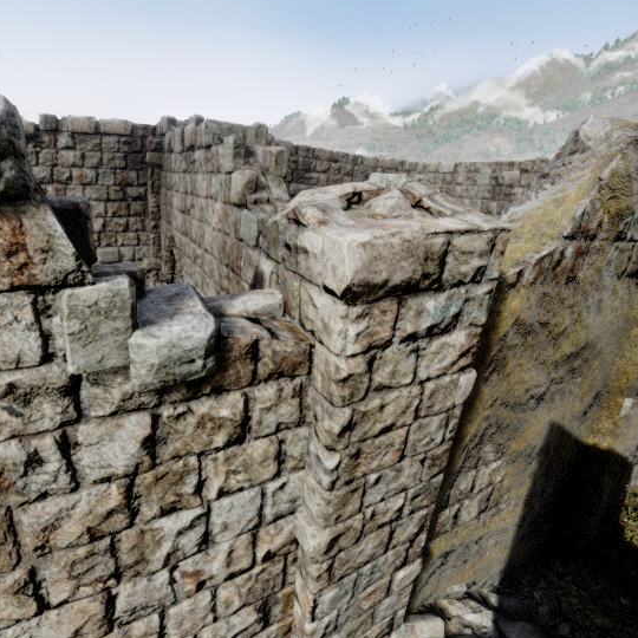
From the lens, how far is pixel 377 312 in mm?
2329

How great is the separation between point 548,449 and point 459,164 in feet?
35.9

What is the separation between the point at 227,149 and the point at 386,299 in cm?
376

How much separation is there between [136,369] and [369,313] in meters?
1.35

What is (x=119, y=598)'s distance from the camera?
2.51 meters

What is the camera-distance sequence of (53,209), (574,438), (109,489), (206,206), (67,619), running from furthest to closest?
(206,206) → (574,438) → (67,619) → (109,489) → (53,209)

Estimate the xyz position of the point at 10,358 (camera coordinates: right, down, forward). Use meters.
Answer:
(-1.47, 0.19, 1.72)

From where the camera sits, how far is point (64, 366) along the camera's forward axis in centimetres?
186

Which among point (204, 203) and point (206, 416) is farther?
point (204, 203)

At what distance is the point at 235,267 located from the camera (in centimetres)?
502

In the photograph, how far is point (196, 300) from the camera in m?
2.38

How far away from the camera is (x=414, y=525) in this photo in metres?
3.59

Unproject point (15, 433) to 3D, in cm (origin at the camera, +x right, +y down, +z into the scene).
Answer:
(-154, 58, 186)

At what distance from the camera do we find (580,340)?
4467mm

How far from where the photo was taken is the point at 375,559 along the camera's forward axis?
3480 millimetres

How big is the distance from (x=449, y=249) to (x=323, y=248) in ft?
2.68

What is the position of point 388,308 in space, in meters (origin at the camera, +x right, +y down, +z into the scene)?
(0.42, -0.07, 2.36)

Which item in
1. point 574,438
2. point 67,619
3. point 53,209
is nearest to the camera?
point 53,209

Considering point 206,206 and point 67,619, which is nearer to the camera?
point 67,619

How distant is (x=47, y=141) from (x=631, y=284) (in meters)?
11.8

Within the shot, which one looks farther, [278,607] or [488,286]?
[278,607]

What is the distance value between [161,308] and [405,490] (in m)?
2.49

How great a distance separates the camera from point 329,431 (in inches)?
101
